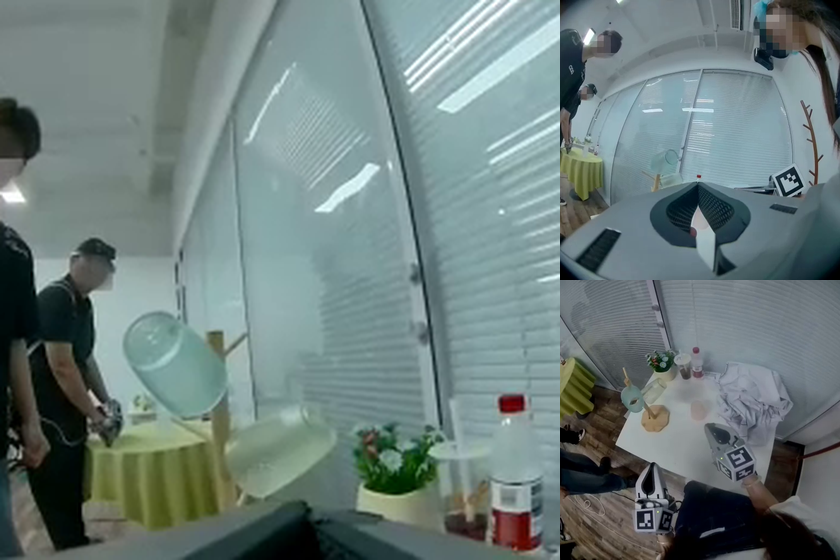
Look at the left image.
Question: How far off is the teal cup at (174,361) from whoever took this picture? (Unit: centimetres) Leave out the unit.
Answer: 29.1

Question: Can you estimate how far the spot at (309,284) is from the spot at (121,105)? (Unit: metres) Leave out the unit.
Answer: 3.012

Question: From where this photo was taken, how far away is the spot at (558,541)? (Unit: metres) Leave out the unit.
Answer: 0.356

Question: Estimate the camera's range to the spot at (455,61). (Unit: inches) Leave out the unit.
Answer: 21.6

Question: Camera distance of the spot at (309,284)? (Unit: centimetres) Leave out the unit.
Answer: 107.2

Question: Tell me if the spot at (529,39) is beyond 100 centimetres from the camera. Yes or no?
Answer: no

